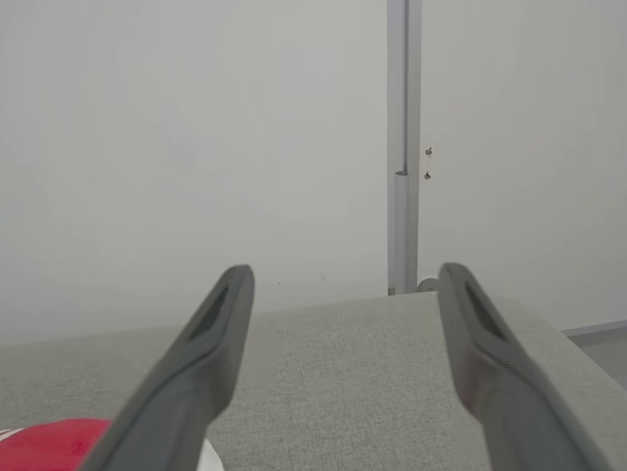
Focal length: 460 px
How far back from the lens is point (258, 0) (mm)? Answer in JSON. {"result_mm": 531}
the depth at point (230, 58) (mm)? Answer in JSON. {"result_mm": 551}
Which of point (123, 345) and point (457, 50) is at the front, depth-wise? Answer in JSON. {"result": "point (123, 345)"}
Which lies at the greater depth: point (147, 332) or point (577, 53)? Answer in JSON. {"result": "point (577, 53)"}
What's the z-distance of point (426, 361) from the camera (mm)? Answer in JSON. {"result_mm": 424}
